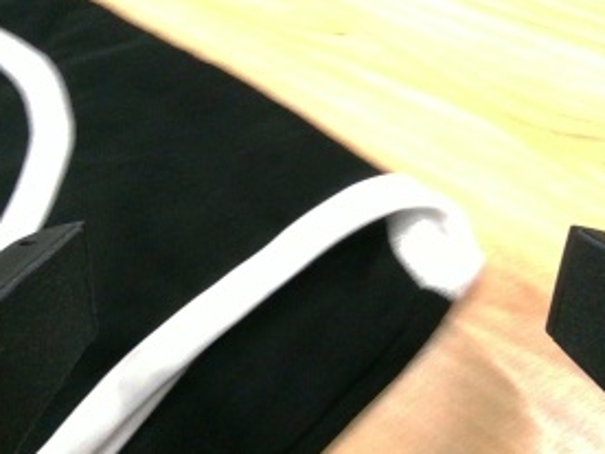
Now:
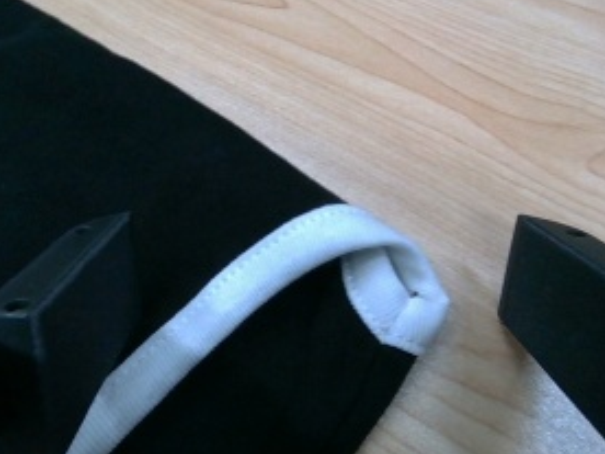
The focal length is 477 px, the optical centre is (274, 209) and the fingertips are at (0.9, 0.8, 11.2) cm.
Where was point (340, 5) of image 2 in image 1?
[395, 35]
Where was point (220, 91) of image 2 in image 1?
[291, 94]
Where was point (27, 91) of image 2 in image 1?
[134, 88]
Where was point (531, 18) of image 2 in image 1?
[560, 51]
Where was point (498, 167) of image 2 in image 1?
[528, 167]
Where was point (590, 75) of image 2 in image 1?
out of view
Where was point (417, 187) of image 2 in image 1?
[457, 178]
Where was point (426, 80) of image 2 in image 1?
[465, 96]
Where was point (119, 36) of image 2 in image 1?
[209, 49]
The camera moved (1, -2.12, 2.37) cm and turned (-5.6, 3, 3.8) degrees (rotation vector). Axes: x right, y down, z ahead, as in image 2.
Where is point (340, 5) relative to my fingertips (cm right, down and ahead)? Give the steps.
In image 1: (395, 35)
Lens distortion: small
With the camera's turn undone = (395, 35) rotated by (5.6, -3, -3.8) degrees = (360, -25)
Disparity in y = -25 - 5 = -30 px
Pixels from centre = -25 - 209 = -234 px
Depth = (focal length * move down - pixels from centre * move ahead) / disparity = (477 * (-2.12) - (-234) * 2.37) / (-30) = (-1011.24 - (-554.58)) / (-30) = -456.66 / (-30) = 15.2 cm
Right of the camera = (x - centre x) * depth / focal length = (340 - 274) * 15.2 / 477 = 2.1 cm
Down from the camera = (y - centre y) * depth / focal length = (5 - 209) * 15.2 / 477 = -6.5 cm
From the fingertips = (right, down, depth) - fingertips = (2.1, -6.5, 15.2) - (0.9, 0.8, 11.2) = (1.2, -7.3, 4.0) cm
Between the fingers? no
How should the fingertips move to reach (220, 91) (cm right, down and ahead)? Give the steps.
In image 1: (291, 94)
Lens distortion: small
With the camera's turn undone = (291, 94) rotated by (5.6, -3, -3.8) degrees = (257, 43)
Disparity in y = 43 - 91 = -48 px
Pixels from centre = 43 - 209 = -166 px
Depth = (focal length * move down - pixels from centre * move ahead) / disparity = (477 * (-2.12) - (-166) * 2.37) / (-48) = (-1011.24 - (-393.42)) / (-48) = -617.82 / (-48) = 12.9 cm
Right of the camera = (x - centre x) * depth / focal length = (220 - 274) * 12.9 / 477 = -1.5 cm
Down from the camera = (y - centre y) * depth / focal length = (91 - 209) * 12.9 / 477 = -3.2 cm
From the fingertips = (right, down, depth) - fingertips = (-1.5, -3.2, 12.9) - (0.9, 0.8, 11.2) = (-2.4, -4.0, 1.7) cm
Between the fingers? no
